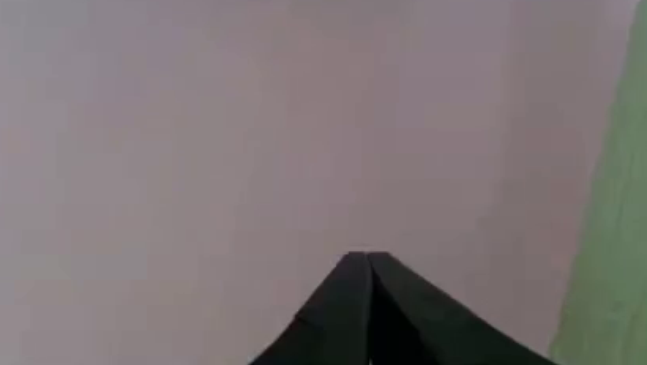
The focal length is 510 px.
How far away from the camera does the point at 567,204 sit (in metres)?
0.14

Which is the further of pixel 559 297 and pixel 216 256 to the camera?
pixel 216 256

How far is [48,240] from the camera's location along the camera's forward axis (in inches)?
6.43

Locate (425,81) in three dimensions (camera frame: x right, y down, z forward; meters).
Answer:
(0.030, -0.029, 0.149)

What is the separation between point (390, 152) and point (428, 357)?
87 millimetres

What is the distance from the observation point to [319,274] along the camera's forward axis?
0.14 metres

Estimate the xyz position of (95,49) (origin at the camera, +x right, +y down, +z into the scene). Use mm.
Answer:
(-78, -45, 174)

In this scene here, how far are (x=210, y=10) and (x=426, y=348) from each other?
0.14 metres

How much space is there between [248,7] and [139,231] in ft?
0.26

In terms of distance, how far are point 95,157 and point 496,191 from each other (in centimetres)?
12.4

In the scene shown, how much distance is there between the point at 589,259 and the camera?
5.16 inches

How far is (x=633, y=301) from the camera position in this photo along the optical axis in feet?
0.42

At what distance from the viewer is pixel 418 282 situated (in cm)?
9.0

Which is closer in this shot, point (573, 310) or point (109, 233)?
point (573, 310)

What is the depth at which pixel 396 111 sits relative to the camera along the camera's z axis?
14.9 centimetres

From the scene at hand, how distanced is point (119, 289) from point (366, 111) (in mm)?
92

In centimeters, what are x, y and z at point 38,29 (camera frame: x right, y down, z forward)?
(-10.1, -5.4, 18.1)

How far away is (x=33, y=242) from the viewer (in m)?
0.16

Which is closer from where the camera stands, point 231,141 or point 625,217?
point 625,217

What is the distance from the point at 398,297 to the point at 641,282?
82mm

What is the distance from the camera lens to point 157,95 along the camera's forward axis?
0.544ft
